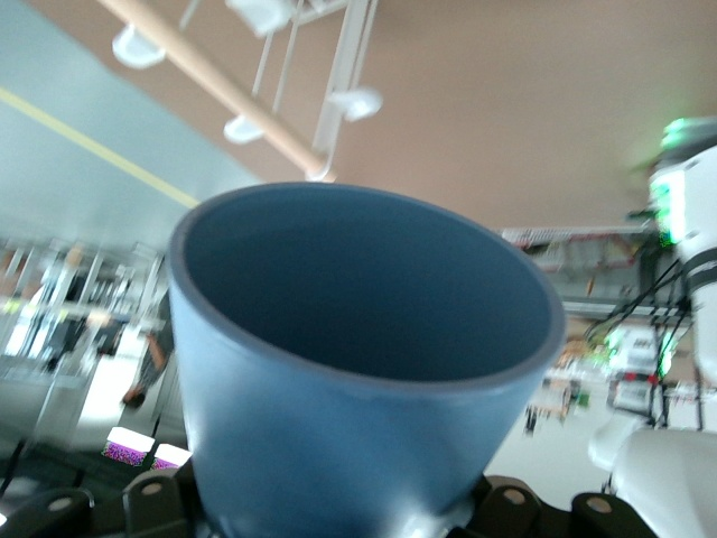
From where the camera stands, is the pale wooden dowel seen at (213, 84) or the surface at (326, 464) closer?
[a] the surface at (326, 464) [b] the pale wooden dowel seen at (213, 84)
a

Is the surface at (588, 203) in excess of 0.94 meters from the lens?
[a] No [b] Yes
a

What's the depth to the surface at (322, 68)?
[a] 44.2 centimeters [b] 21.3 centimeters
a

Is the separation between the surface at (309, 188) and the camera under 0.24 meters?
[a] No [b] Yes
b

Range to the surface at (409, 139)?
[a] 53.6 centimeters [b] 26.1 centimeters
a

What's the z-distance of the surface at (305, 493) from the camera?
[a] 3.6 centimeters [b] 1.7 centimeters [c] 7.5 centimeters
c

